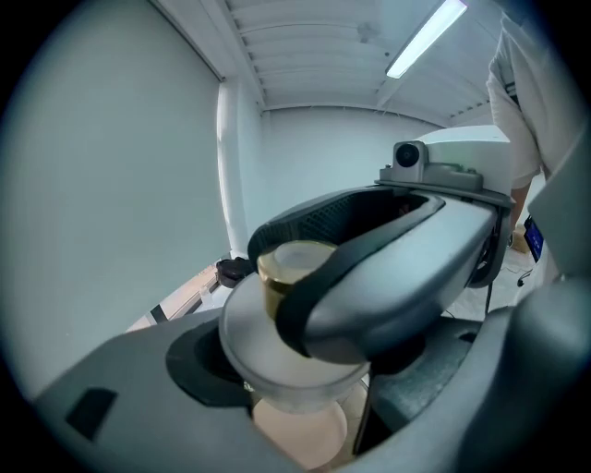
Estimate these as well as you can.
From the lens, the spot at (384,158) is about 2.09 m away.
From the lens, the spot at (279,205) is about 2.29 m away.
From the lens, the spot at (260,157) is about 1.90 m away.
